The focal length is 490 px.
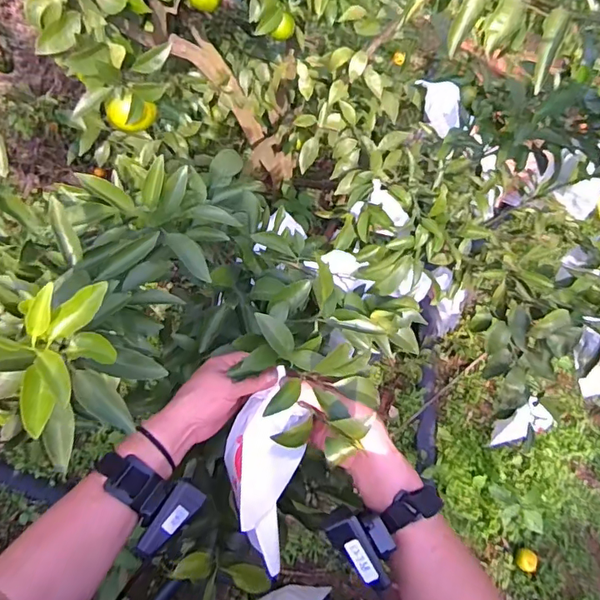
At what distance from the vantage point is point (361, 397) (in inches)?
18.70

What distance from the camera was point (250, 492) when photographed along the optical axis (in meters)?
0.464

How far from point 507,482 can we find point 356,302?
3.523 ft

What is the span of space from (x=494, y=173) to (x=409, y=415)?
710 millimetres

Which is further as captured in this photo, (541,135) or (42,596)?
(541,135)

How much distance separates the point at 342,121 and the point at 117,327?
30.03 inches

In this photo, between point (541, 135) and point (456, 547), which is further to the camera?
point (541, 135)

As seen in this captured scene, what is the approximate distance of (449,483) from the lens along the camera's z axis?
4.323ft

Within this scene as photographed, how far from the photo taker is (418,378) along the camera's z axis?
1.428 meters

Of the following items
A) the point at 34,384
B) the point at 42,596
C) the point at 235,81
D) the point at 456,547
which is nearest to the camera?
the point at 34,384

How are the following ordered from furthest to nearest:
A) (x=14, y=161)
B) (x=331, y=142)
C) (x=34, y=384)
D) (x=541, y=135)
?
(x=14, y=161), (x=331, y=142), (x=541, y=135), (x=34, y=384)

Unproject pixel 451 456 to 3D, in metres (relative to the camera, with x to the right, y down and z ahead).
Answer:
(0.415, 0.429, 1.349)

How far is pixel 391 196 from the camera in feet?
3.195

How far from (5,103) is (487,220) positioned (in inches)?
75.05

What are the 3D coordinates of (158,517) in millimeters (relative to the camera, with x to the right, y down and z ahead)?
(-125, 193, 436)

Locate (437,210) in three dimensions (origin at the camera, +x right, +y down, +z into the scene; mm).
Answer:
(258, -168, 919)

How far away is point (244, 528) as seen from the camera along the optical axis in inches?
18.20

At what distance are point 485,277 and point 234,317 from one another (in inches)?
22.06

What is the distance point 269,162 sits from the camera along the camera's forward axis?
155.6 centimetres

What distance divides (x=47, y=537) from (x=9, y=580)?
35 mm

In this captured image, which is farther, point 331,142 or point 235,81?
point 235,81

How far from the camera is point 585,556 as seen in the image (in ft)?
4.142

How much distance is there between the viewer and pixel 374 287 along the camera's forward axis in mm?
522
